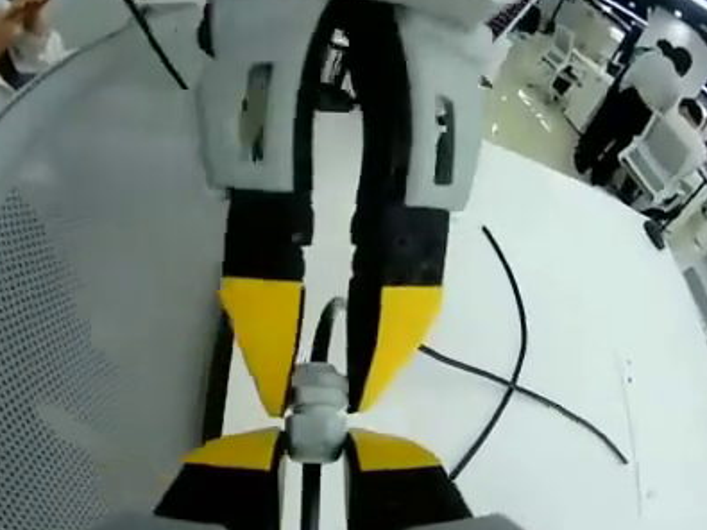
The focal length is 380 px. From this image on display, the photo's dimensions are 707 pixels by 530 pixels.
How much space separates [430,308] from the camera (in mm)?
110

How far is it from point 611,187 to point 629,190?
29.5 cm

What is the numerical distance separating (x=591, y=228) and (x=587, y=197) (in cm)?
13.7

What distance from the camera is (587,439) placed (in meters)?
0.384

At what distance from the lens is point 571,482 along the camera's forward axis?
341mm

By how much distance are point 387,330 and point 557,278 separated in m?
0.535

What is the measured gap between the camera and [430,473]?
0.265 ft

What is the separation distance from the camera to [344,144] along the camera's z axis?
548 mm

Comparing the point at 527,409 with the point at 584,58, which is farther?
the point at 584,58

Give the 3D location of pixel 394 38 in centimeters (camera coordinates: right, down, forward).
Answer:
(1.3, -6.5, 9.5)

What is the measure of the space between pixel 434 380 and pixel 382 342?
0.283 metres

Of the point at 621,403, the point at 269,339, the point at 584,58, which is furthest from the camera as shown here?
the point at 584,58

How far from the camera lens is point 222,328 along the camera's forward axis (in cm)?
33.5

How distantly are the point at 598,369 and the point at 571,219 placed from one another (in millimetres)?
338

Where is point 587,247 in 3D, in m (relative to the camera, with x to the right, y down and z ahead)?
(0.463, -0.033, 0.639)

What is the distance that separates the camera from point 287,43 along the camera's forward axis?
81mm

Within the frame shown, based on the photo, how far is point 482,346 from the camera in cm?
41.1

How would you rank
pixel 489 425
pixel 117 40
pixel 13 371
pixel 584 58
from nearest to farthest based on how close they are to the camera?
pixel 13 371, pixel 117 40, pixel 489 425, pixel 584 58

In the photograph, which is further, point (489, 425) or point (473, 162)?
point (489, 425)

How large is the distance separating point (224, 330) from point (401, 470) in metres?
0.282

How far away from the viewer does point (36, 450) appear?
4.56 inches

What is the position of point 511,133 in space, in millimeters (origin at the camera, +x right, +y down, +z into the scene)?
(1350, -1102, 2866)

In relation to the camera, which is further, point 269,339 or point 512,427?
point 512,427
